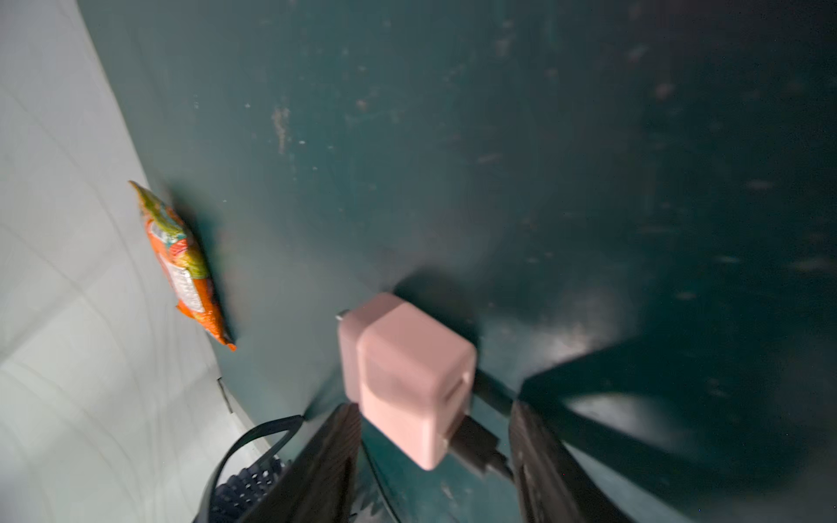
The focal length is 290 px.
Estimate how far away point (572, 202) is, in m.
0.072
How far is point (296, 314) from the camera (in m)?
0.199
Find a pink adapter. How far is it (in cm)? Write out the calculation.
Location: (408, 362)
Edges: (337, 334), (463, 416)
Apparent span = √((463 - 337)² + (416 - 334)²) = 150 px
Actual span ≈ 5.1 cm
Distance = focal length · actual span / apparent span = 290 · 5.1 / 150 = 9.9 cm
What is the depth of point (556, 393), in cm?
9.0
